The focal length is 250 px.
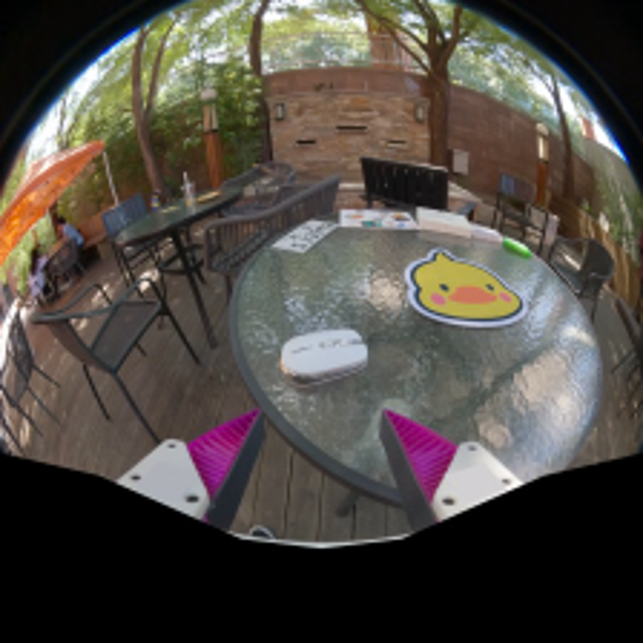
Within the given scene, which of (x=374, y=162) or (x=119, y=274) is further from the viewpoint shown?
(x=119, y=274)

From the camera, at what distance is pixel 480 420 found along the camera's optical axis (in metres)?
0.211

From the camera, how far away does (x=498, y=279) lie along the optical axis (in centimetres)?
40.9

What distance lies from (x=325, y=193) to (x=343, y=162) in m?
3.421

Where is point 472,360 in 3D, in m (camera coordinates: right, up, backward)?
(0.190, -0.050, -0.274)

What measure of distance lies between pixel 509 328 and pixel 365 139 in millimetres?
4152

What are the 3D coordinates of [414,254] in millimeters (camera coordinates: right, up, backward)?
(192, 138, -484)

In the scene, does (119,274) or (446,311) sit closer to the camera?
(446,311)

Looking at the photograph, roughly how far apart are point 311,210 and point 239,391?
2.774ft

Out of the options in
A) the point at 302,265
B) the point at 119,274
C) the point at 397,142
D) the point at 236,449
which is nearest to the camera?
the point at 236,449

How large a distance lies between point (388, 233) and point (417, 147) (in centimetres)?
401.4

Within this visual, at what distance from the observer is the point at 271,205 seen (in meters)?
1.360

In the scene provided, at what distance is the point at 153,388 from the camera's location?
1.097m

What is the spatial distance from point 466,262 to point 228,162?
3.747 meters

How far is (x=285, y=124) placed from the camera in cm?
309.1

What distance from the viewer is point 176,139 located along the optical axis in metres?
2.651

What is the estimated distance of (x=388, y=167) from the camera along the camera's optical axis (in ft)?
3.341

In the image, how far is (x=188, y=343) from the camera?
3.779ft

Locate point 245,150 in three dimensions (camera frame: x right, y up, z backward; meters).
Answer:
(-1.123, 2.497, -2.935)

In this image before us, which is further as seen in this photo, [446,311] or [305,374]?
[446,311]

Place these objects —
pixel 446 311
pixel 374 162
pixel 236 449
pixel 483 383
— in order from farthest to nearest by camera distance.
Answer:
pixel 374 162 > pixel 446 311 > pixel 483 383 > pixel 236 449

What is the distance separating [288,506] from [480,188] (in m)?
5.336

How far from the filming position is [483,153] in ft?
10.125
